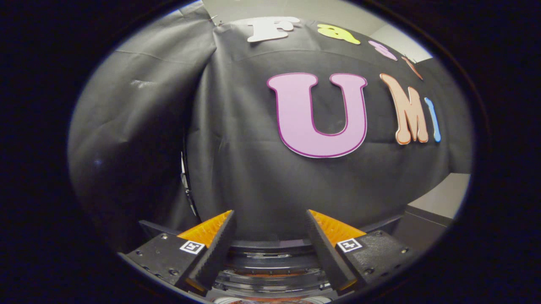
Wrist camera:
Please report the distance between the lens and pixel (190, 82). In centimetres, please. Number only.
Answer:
26.4
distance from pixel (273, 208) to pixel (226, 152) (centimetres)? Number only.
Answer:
23.6
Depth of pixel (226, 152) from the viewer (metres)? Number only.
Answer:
0.381
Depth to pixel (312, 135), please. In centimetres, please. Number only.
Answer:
37.4
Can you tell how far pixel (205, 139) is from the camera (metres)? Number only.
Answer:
0.304
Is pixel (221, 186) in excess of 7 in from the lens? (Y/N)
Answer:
Y
